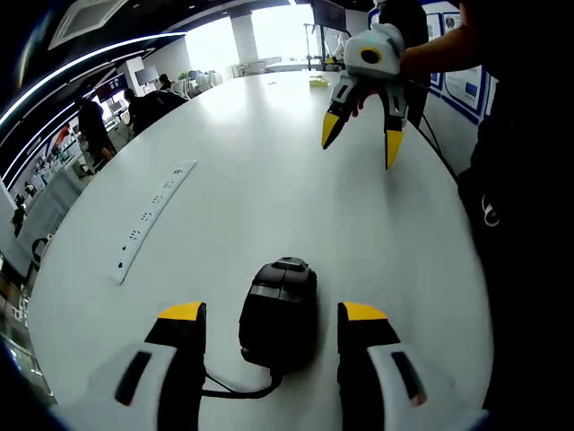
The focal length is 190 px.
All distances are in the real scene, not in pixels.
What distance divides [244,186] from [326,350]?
0.846 ft

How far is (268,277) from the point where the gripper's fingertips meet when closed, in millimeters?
23

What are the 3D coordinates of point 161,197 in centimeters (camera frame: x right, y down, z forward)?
(-22.9, -4.0, 31.3)

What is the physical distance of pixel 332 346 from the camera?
14.4 cm

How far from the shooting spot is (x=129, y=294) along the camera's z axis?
0.614 ft

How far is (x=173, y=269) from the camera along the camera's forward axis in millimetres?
211

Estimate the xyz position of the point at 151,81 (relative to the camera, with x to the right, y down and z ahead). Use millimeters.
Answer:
(-2687, -2838, 2432)

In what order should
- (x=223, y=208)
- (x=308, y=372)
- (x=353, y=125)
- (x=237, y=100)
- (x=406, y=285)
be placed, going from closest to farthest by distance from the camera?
(x=308, y=372), (x=406, y=285), (x=223, y=208), (x=353, y=125), (x=237, y=100)

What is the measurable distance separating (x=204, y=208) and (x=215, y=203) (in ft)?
0.07

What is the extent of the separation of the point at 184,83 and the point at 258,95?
3150mm

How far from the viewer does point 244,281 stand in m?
0.20

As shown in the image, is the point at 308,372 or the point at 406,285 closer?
the point at 308,372

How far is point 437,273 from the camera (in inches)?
6.63

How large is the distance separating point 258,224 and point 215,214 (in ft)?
0.23

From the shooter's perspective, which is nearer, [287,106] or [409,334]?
[409,334]

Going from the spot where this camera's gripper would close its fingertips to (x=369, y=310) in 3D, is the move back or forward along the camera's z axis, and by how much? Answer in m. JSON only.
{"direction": "back", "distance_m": 0.025}

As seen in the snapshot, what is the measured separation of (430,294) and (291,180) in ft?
0.86

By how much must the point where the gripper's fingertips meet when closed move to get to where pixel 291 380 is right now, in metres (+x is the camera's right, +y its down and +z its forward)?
(0.006, 0.091, 0.010)

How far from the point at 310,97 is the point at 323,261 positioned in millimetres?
687

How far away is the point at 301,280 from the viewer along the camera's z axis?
113 mm

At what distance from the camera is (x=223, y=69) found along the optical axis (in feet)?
13.48

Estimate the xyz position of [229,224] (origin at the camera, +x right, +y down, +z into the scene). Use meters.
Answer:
(-0.070, 0.009, 0.253)

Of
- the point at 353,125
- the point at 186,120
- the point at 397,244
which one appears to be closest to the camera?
the point at 397,244

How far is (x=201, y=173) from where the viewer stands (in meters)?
0.34

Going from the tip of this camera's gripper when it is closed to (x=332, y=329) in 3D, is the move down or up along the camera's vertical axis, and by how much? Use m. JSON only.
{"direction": "down", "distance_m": 0.050}

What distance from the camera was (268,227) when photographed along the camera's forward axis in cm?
24.2

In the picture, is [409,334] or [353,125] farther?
[353,125]
